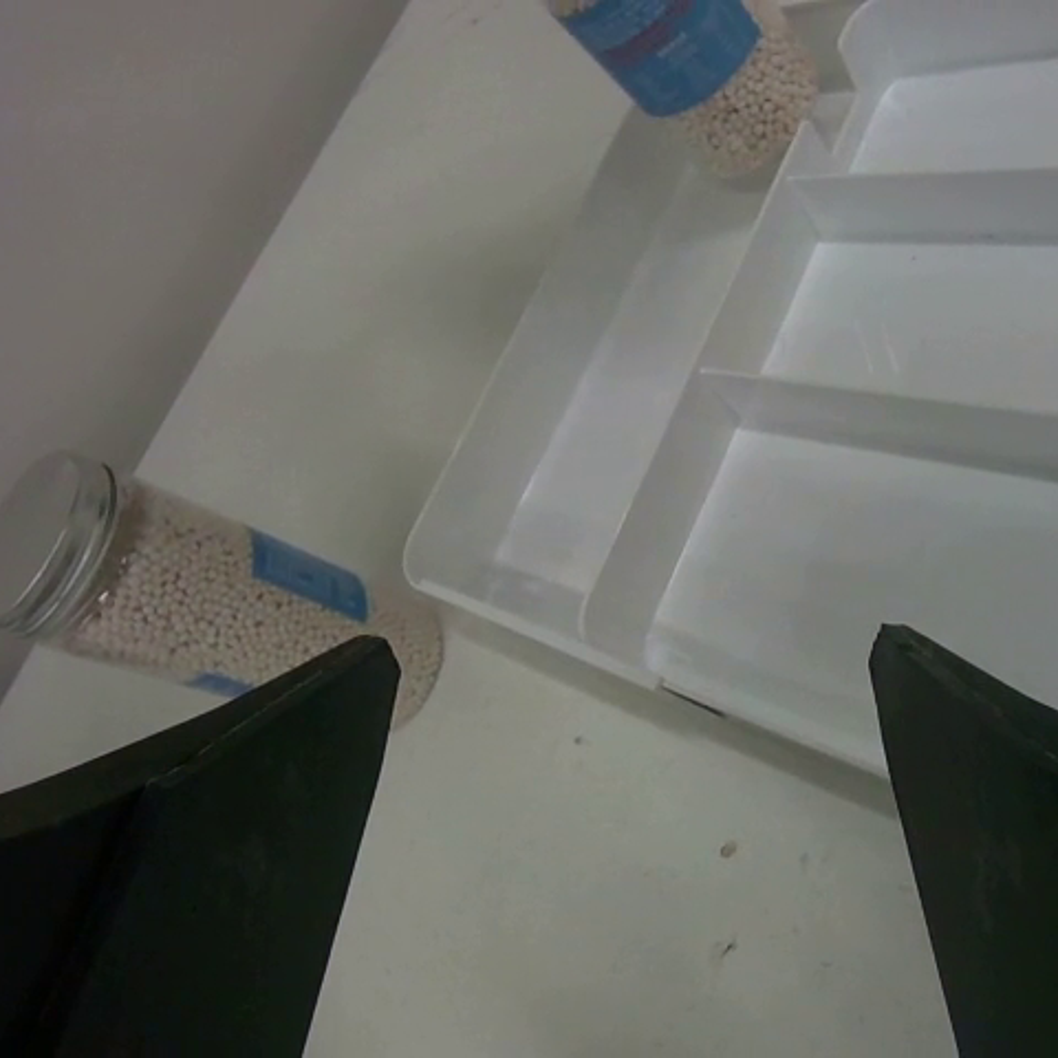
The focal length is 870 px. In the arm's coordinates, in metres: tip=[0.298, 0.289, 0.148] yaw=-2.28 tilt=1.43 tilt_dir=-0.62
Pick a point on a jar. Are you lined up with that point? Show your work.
Jar: pixel (100, 567)
Where the gripper would land if lowered vertically: (881, 799)
Error right in the image ≈ -0.177 m
Error up in the image ≈ 0.062 m
Image right, in the arm's axes = (cos(yaw), sin(yaw)) = (cos(-2.28), sin(-2.28)) = (-0.651, -0.759)
Image up, in the arm's axes = (-sin(yaw), cos(yaw)) = (0.759, -0.651)
Move = error right × image right + error up × image up = -0.177 × (-0.651, -0.759) + 0.062 × (0.759, -0.651) = (0.162, 0.094) m
New position = tip + move = (0.298, 0.289) + (0.162, 0.094) = (0.460, 0.383) m
Length of the move = √(0.162² + 0.094²) = 0.187 m
Lined up (within 0.02 m)? 0.187 ≥ 0.02, so no
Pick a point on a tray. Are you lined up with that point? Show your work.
Tray: pixel (997, 380)
Where the gripper would land if lowered vertically: (881, 799)
Error right in the image ≈ 0.057 m
Error up in the image ≈ 0.120 m
Image right, in the arm's axes = (cos(yaw), sin(yaw)) = (cos(-2.28), sin(-2.28)) = (-0.651, -0.759)
Image up, in the arm's axes = (-sin(yaw), cos(yaw)) = (0.759, -0.651)
Move = error right × image right + error up × image up = 0.057 × (-0.651, -0.759) + 0.120 × (0.759, -0.651) = (0.054, -0.121) m
New position = tip + move = (0.298, 0.289) + (0.054, -0.121) = (0.352, 0.168) m
Length of the move = √(0.054² + (-0.121)²) = 0.133 m
Lined up (within 0.02 m)? 0.133 ≥ 0.02, so no
